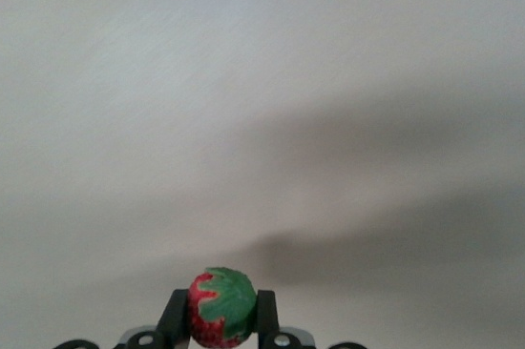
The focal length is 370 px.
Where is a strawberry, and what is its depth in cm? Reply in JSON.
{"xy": [222, 310], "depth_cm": 13.5}
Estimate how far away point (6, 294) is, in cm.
22.9
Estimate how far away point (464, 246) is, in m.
0.190
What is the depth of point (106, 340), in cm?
22.8
